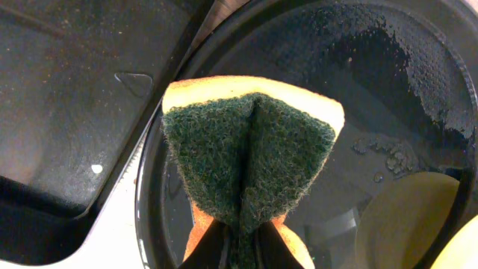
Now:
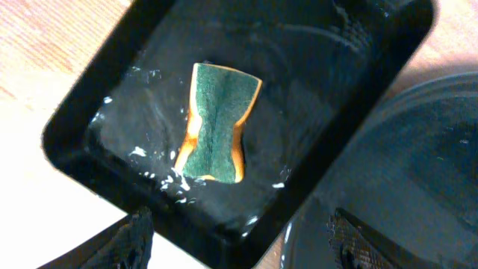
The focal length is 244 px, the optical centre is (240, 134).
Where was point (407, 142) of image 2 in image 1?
[284, 65]
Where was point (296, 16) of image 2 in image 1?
out of view
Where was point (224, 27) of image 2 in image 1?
out of view
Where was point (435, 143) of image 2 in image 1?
[318, 64]
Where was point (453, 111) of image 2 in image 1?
[334, 23]
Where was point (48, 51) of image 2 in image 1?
out of view
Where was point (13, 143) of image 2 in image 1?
out of view
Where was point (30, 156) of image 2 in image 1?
out of view
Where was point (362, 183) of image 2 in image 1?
hidden
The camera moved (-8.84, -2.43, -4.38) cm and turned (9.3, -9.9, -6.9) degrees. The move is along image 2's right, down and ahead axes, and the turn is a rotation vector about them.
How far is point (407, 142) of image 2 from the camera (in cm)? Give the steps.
In image 1: (284, 65)
Lens distortion: small
With the camera's turn undone = (284, 65) rotated by (-9.3, 9.9, 6.9) degrees = (333, 112)
Disparity in x = 333 − 407 = -74 px
Pixels from centre = 333 − 240 = 93 px
Depth = (focal length × move right − pixels from centre × move ahead) / disparity = (244 × (-8.84) − 93 × (-4.38)) / (-74) = (-2156.96 − (-407.34)) / (-74) = -1749.62 / (-74) = 23.6 cm
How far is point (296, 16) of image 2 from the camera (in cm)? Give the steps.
In image 1: out of view, so can't triangulate
Estimated depth ≈ 21.7 cm
